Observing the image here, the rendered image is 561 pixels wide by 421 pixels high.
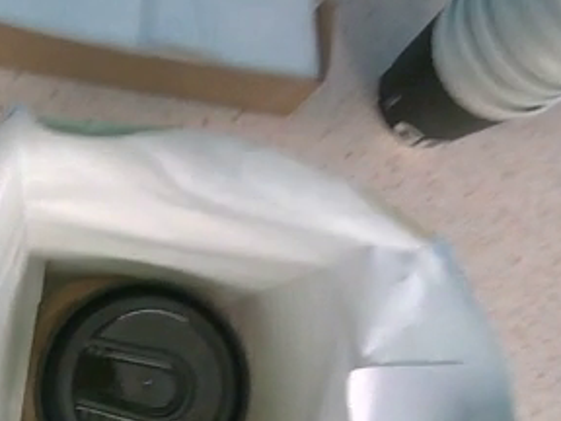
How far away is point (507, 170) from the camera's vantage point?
56.3 cm

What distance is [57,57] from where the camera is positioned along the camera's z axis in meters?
0.420

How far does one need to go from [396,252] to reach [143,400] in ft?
0.436

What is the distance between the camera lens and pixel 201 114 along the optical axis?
479mm

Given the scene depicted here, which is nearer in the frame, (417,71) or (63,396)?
(63,396)

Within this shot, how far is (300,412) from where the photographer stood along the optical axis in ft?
0.909

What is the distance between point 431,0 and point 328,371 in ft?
1.292

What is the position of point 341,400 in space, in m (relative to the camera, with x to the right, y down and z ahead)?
(0.019, 0.060, 0.236)

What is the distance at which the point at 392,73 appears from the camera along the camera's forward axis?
1.640 ft

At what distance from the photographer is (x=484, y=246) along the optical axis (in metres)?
0.540

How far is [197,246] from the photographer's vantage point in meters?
0.265

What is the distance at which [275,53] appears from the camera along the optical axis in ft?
1.495

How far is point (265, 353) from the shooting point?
0.312m

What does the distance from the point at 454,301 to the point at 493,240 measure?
34.1 centimetres

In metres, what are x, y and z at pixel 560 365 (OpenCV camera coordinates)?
(0.201, 0.112, 0.541)

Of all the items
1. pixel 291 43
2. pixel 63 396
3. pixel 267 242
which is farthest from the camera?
pixel 291 43

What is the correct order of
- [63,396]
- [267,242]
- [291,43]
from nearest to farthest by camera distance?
1. [267,242]
2. [63,396]
3. [291,43]

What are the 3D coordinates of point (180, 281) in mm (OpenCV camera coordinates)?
(-41, 30, 312)

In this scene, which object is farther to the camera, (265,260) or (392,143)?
(392,143)

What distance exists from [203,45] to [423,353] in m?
0.267

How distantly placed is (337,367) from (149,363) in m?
0.093

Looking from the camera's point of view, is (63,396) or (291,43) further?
(291,43)

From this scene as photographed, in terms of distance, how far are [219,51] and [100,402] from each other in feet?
0.728
